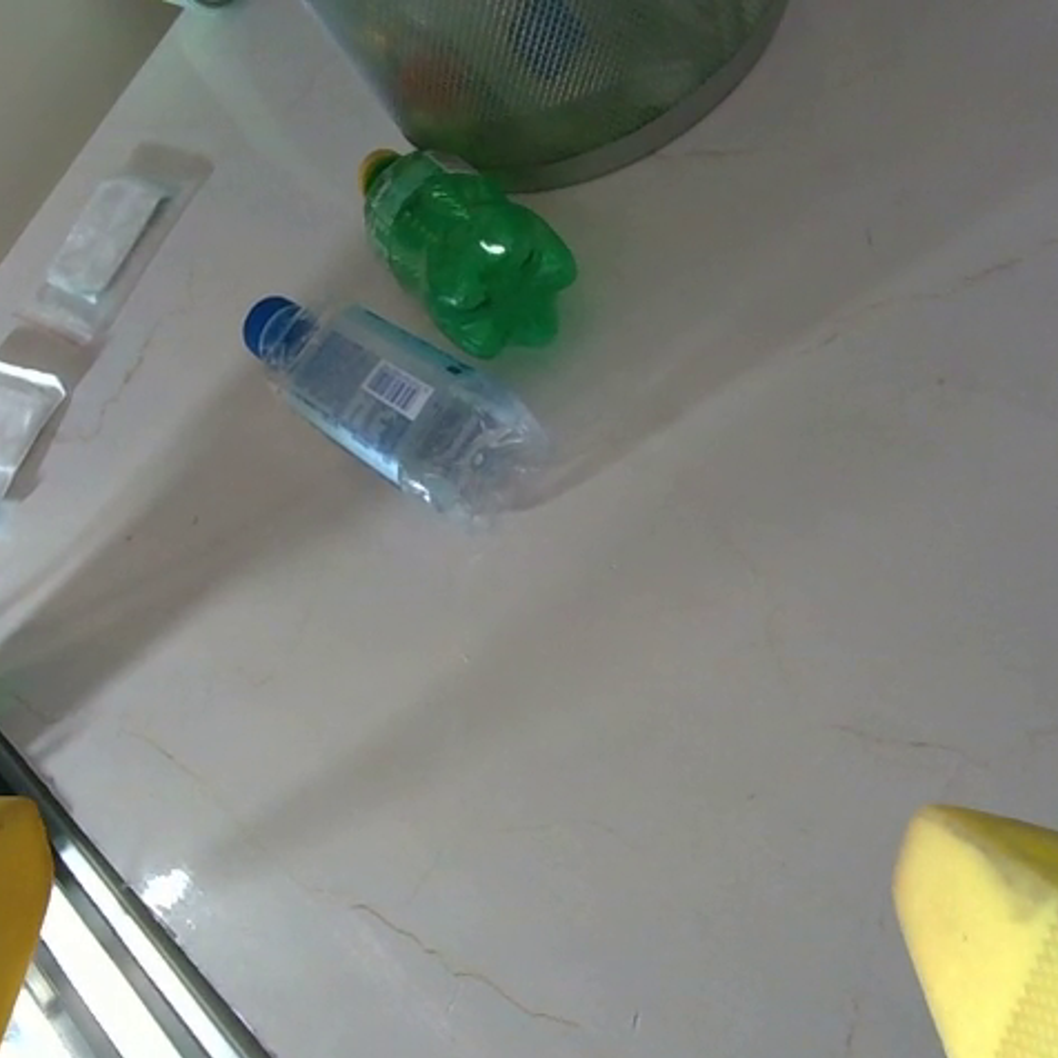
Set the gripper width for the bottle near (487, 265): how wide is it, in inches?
2.1
